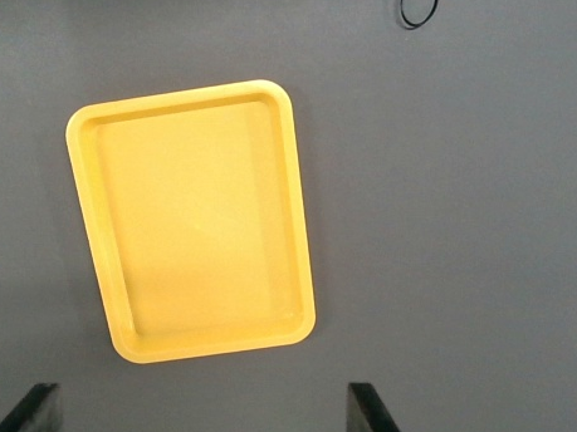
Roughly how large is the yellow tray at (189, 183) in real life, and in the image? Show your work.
True size ~ 33.2 cm
Edges: (174, 93), (212, 353)
Size in the image = sqrt((212 - 174)**2 + (353 - 93)**2) = 263 px
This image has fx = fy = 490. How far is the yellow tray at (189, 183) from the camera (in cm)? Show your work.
Distance from the camera = focal length * true size / size in the image = 490 * 33.2 / 263 = 61.9 cm
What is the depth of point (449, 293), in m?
0.642
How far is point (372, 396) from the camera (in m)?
0.138
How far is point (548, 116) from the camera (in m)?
0.584
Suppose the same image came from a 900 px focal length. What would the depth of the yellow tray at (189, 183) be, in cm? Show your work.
Distance from the camera = focal length * true size / size in the image = 900 * 33.2 / 263 = 113.6 cm
